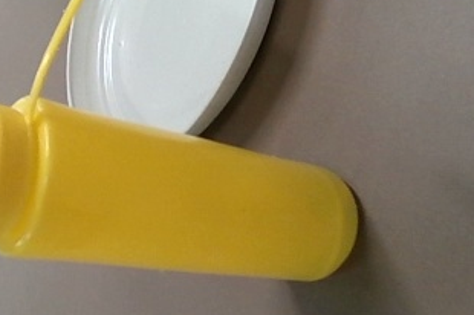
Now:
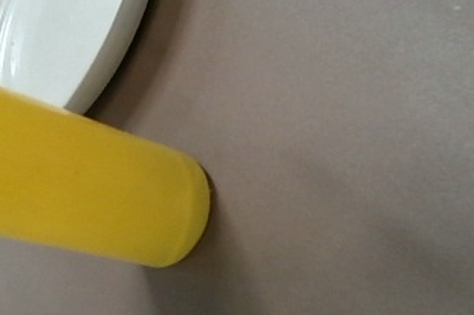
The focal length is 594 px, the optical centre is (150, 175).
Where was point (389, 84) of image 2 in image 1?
out of view
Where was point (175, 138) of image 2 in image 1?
[311, 150]
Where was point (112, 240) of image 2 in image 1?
[270, 265]
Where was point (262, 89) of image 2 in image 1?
[408, 105]
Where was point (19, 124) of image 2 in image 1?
[190, 170]
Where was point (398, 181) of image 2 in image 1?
out of view
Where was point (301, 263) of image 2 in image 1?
[466, 286]
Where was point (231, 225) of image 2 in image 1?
[382, 243]
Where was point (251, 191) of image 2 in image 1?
[403, 210]
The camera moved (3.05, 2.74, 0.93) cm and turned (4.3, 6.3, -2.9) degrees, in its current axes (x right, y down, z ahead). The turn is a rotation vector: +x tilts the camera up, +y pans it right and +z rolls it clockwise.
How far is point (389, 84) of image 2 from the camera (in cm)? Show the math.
Same point in image 1: out of view, so can't triangulate
Estimated depth ~ 18.1 cm
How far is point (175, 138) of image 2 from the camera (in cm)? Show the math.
Same point in image 1: (311, 150)
Lens distortion: small
With the camera's turn undone = (311, 150) rotated by (-4.3, -6.3, 2.9) degrees = (243, 201)
Parallax in x = 243 - 175 = 68 px
Pixels from centre = 243 - 150 = 93 px
Depth = (focal length * move right - pixels from centre * move ahead) / parallax = (594 * 3.05 - 93 * 0.93) / 68 = (1811.7 - 86.49) / 68 = 1725.21 / 68 = 25.4 cm
